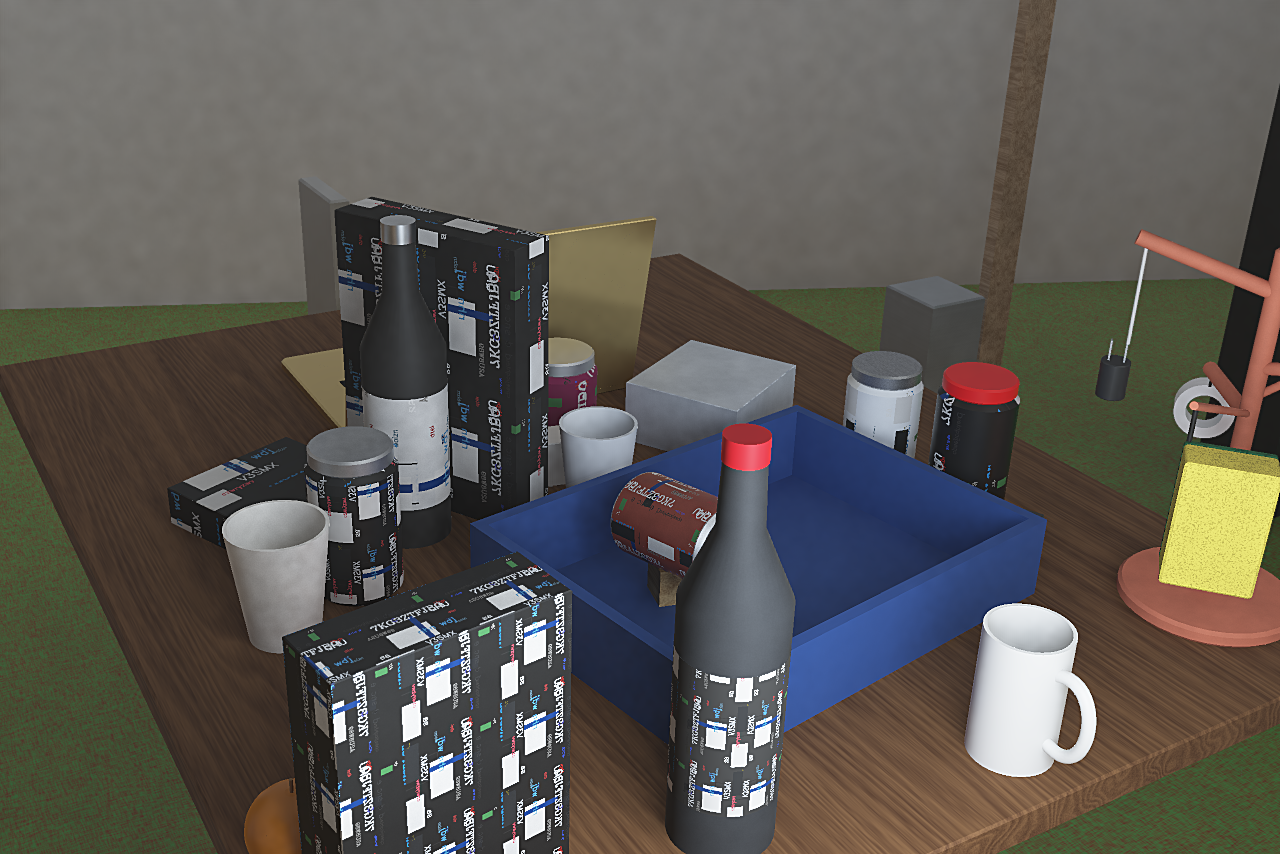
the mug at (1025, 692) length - 4.8 inches
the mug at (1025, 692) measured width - 3.4 inches
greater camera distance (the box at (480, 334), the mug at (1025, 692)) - the box
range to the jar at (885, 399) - 55.2 inches
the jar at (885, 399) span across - 2.9 inches
